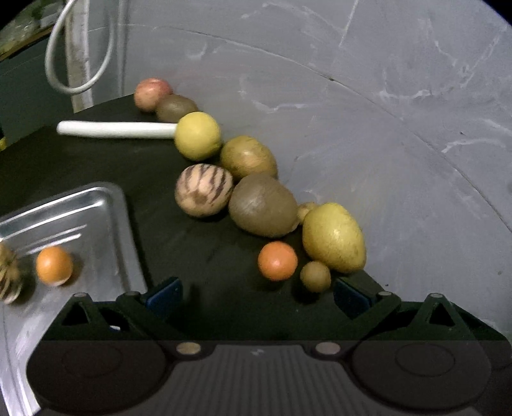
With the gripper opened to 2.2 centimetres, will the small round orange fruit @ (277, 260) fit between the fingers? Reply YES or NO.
NO
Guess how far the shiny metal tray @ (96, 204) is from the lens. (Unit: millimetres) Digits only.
202
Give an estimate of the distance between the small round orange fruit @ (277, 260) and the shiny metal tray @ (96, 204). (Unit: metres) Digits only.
0.189
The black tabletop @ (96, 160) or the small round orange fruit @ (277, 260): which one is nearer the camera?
small round orange fruit
